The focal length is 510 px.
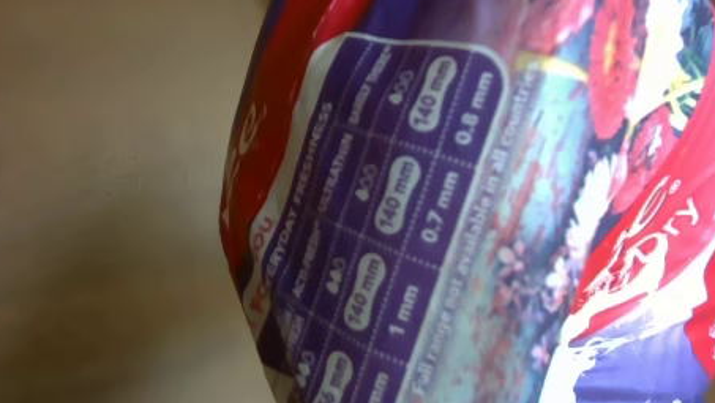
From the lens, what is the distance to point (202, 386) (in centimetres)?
44.9

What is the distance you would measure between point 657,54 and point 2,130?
476mm

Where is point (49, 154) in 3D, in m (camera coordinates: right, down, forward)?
(-0.246, -0.038, 0.426)

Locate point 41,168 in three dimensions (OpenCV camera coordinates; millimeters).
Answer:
(-250, -27, 423)

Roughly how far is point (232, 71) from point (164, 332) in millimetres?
238

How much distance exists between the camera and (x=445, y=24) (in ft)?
0.193

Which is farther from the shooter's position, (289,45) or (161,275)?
(161,275)

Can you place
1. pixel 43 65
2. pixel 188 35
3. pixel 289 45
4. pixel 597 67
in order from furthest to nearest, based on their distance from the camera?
pixel 188 35
pixel 43 65
pixel 289 45
pixel 597 67

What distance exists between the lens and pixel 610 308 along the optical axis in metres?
0.076

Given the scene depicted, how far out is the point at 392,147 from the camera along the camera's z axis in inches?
2.35

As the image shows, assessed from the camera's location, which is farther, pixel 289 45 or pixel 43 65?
pixel 43 65

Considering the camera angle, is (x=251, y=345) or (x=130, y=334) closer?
(x=130, y=334)

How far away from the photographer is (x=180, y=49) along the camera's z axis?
0.470 metres

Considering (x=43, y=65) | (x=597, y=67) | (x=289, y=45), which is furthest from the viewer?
(x=43, y=65)

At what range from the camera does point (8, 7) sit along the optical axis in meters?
0.426

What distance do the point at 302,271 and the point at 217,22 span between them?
18.51 inches

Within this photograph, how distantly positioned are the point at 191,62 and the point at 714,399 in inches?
22.55

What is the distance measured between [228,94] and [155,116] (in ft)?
0.216

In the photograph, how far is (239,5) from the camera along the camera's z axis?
0.493 m

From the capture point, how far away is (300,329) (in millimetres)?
65

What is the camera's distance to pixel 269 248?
0.234ft

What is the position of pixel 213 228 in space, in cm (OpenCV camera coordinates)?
(-12.6, 2.3, 46.5)

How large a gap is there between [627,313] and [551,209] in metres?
0.034
